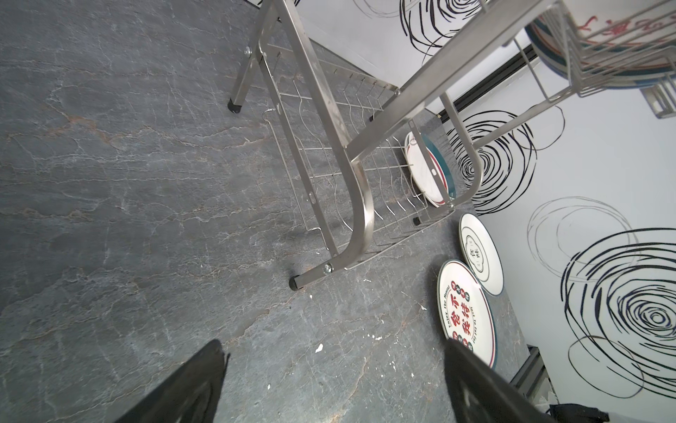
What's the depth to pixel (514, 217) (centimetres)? Roughly 70.5 centimetres.
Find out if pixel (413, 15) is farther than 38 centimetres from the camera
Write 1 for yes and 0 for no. 1
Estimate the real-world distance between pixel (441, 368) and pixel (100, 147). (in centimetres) Roughly 51.3 centimetres.
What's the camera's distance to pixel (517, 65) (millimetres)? Roughly 698 millimetres.
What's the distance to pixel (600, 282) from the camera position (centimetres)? Roughly 56.8 centimetres.
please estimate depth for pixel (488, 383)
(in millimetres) Roughly 69 millimetres.
